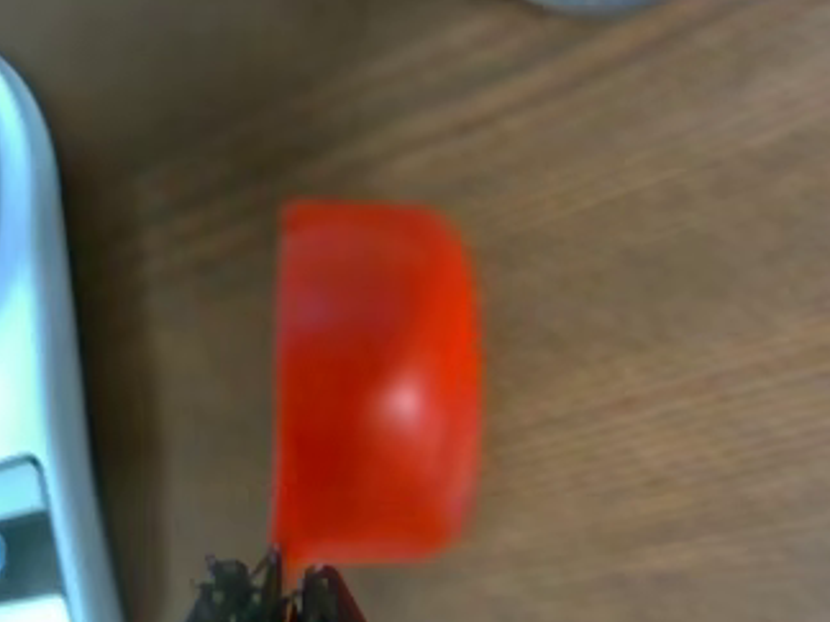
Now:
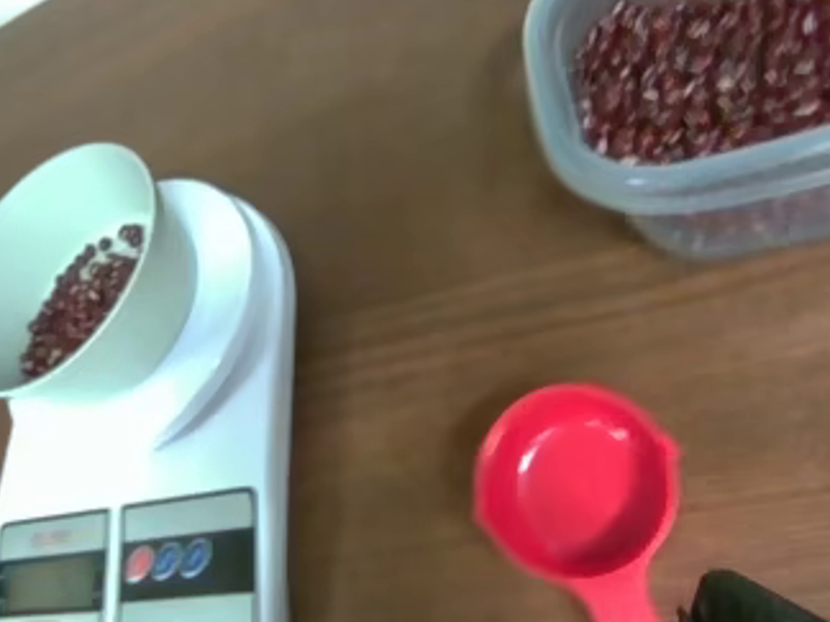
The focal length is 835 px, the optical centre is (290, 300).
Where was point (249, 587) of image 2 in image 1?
[58, 586]
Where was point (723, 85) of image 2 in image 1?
out of view
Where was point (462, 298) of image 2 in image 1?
[274, 127]
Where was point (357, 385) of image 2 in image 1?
[157, 277]
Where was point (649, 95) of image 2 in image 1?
out of view
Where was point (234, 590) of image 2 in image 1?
[41, 590]
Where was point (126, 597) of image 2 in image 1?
out of view
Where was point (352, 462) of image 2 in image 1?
[167, 387]
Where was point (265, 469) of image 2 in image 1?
[46, 425]
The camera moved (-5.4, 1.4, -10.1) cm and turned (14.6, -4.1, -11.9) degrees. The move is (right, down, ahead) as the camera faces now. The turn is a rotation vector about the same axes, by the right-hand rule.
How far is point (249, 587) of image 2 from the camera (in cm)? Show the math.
Match in image 1: (58, 586)
Lens distortion: small
With the camera's turn undone = (58, 586) rotated by (-14.6, 4.1, 11.9) degrees = (14, 785)
Parallax in x = 14 − 249 = -235 px
Pixels from centre = 14 − 290 = -276 px
Depth = (focal length × move right − pixels from centre × move ahead) ÷ parallax = (835 × (-5.4) − (-276) × (-10.1)) ÷ (-235) = (-4509 − 2787.6) ÷ (-235) = -7296.6 ÷ (-235) = 31.0 cm
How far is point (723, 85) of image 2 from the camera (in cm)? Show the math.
Match in image 1: out of view, so can't triangulate
Depth by eye ≈ 26.9 cm
